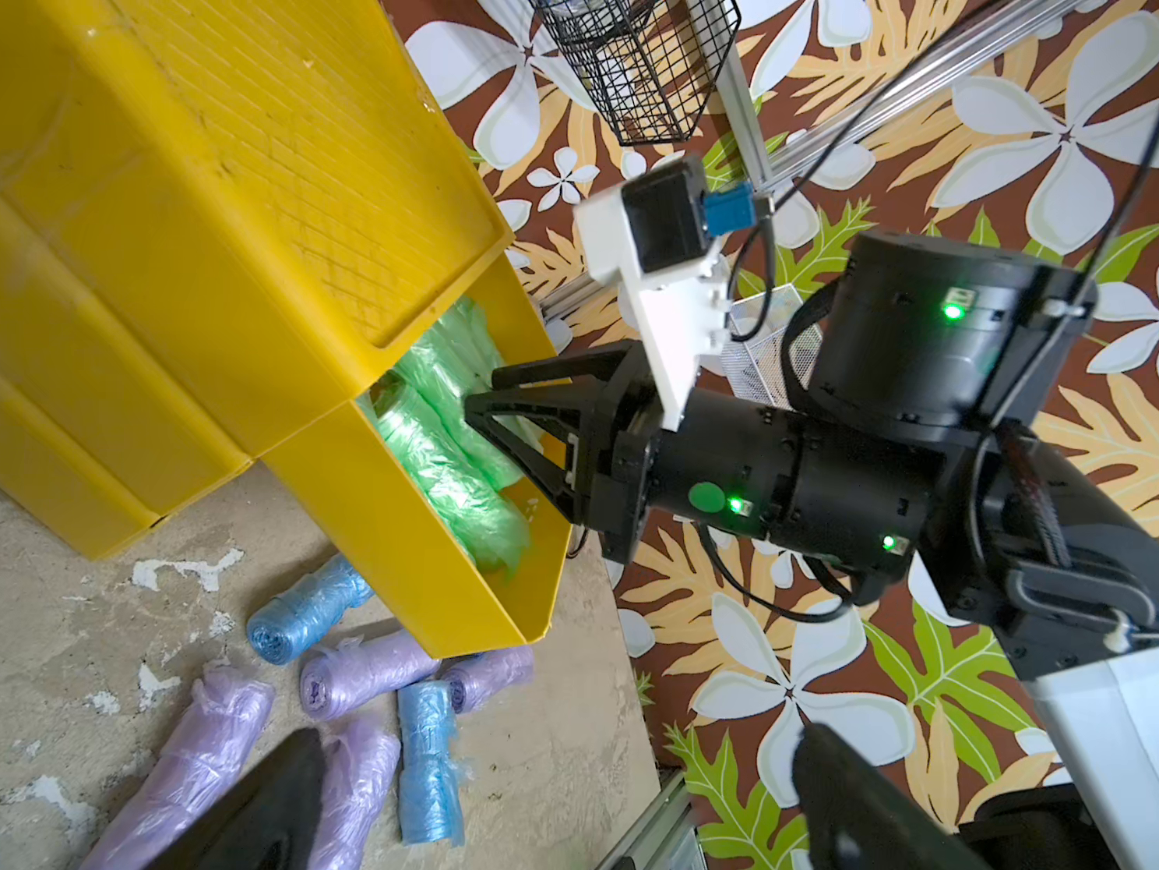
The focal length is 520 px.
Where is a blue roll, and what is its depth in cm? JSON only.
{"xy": [300, 615], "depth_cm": 32.5}
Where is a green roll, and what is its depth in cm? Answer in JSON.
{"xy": [491, 531], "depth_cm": 26.7}
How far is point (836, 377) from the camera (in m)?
0.197
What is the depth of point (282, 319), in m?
0.167
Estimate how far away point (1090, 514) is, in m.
0.189
